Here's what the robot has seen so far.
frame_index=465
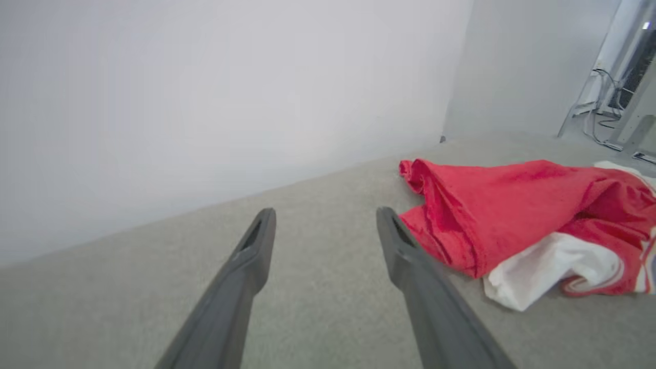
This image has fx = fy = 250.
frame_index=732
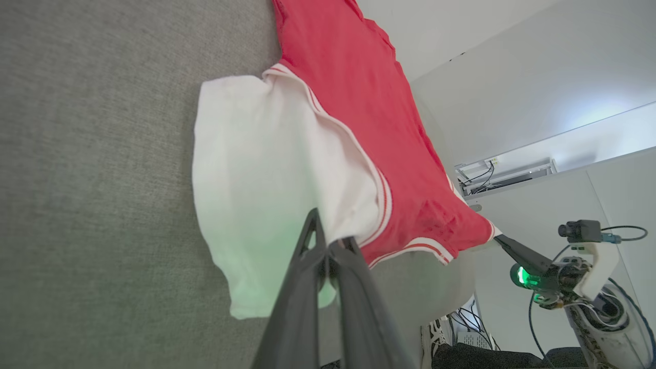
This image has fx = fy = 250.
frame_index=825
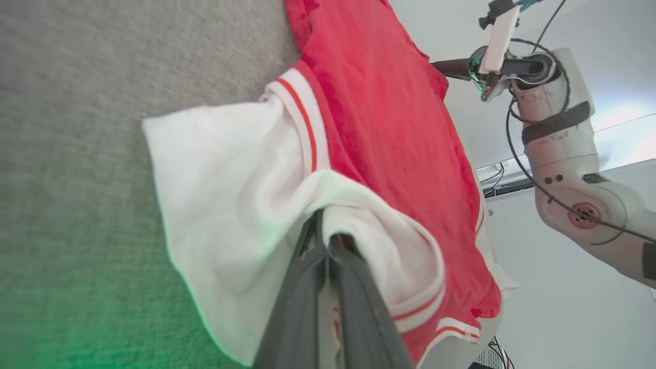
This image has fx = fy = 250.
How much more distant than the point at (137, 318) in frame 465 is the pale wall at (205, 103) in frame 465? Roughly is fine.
around 8 inches
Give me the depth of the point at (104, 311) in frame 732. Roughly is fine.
around 4 inches
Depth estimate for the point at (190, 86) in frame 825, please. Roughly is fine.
around 4 inches
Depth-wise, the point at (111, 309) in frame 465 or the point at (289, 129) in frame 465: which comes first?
the point at (111, 309) in frame 465
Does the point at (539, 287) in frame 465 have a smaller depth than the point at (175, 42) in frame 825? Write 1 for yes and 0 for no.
0
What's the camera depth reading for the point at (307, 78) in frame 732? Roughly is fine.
around 7 inches
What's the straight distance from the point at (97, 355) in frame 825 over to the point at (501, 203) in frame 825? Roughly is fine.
around 56 inches
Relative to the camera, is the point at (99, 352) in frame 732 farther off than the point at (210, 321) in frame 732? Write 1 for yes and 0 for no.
0
